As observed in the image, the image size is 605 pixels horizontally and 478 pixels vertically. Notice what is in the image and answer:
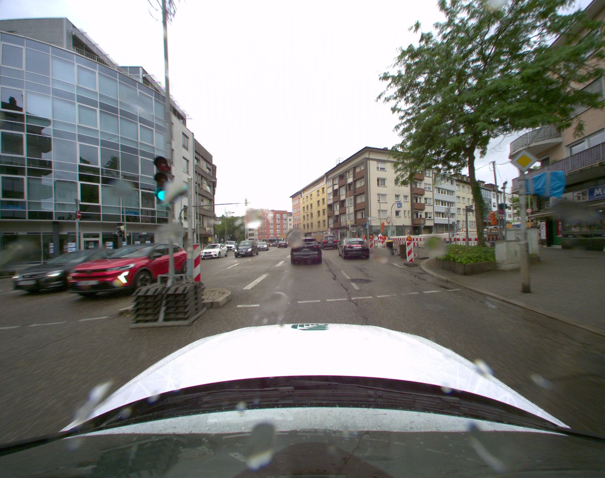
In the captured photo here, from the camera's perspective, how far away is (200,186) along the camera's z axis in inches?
243

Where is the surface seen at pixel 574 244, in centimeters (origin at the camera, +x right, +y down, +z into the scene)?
(1616, 42, 1365)

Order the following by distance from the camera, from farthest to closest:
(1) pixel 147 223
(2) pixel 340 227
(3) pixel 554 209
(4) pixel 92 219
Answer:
(2) pixel 340 227 → (1) pixel 147 223 → (4) pixel 92 219 → (3) pixel 554 209

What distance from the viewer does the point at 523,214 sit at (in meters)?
35.2

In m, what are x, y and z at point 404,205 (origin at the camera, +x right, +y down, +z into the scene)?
(18.54, -6.02, 43.08)

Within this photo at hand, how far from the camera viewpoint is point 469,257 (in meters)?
7.96

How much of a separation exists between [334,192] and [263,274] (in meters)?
45.0

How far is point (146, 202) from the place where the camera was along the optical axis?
2267 cm

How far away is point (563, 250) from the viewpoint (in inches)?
519

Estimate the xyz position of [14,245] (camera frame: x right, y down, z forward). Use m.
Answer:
(-25.89, 0.68, 20.06)

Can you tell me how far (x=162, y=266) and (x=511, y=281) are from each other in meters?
11.2

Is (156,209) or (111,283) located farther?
(156,209)

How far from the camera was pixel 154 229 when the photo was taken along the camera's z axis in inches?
890

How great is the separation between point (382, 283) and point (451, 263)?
3.27m

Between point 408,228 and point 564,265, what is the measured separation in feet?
120

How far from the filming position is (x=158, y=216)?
2197cm

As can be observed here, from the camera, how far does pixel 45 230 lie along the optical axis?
55.8 ft

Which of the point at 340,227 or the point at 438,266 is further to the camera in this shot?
the point at 340,227

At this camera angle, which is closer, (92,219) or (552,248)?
(552,248)

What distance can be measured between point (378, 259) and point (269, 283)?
8413 millimetres

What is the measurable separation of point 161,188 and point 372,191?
3982 cm

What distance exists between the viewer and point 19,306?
6.21 metres

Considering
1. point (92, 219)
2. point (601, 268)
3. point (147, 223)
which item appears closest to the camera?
point (601, 268)
